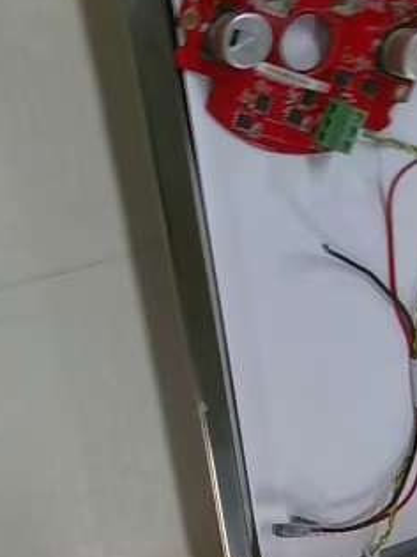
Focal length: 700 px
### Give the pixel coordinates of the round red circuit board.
(x=297, y=0)

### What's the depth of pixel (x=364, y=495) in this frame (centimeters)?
The depth is 32.4 cm.

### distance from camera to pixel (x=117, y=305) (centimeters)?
Roughly 25.7 cm.

